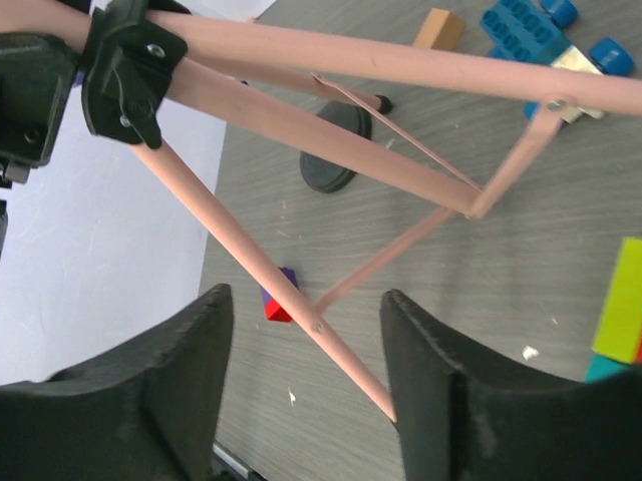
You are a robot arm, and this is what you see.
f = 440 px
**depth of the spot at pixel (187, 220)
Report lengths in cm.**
The spot at pixel (187, 220) sits about 82.9 centimeters away.

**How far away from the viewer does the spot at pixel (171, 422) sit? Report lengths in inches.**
3.3 inches or so.

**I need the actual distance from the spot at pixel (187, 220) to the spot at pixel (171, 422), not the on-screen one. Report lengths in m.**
Estimated: 0.782 meters.

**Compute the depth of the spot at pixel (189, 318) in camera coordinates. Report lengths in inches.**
Depth: 4.4 inches.

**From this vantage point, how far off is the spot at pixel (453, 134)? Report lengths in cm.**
38.2 centimeters.

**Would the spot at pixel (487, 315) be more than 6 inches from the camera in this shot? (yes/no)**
Yes

